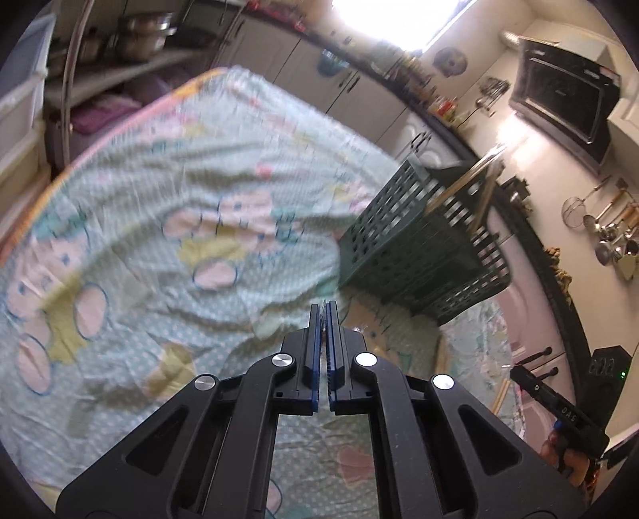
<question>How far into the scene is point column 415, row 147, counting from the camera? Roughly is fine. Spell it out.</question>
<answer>one hundred seventeen centimetres</answer>
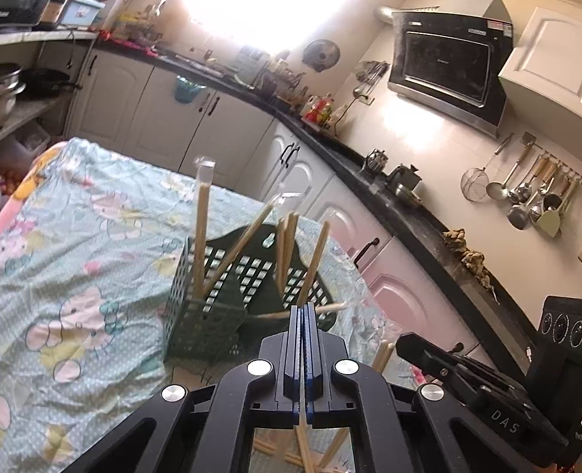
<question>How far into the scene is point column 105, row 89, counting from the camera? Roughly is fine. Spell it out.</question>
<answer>one hundred eleven centimetres</answer>
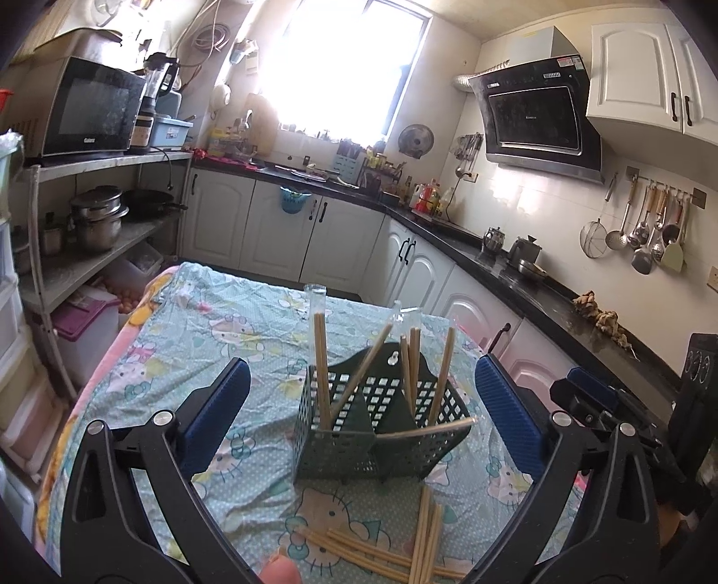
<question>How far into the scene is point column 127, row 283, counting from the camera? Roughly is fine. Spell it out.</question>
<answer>ninety-one centimetres</answer>
